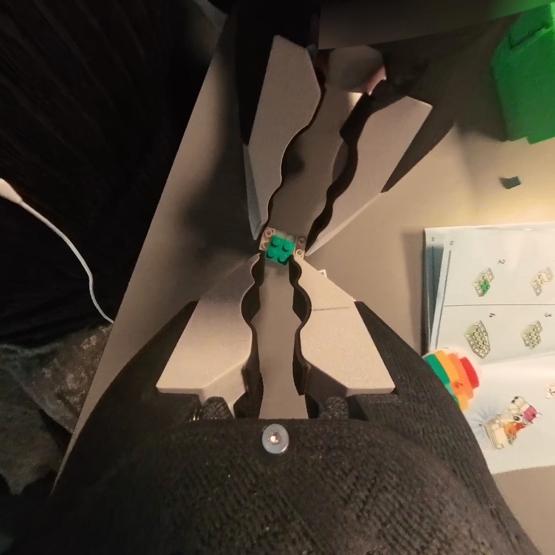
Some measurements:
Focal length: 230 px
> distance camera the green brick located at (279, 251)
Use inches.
6.0
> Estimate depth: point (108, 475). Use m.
0.045
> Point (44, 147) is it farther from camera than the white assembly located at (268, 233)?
no
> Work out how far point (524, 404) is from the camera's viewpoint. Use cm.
22.0
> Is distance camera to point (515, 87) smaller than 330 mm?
yes
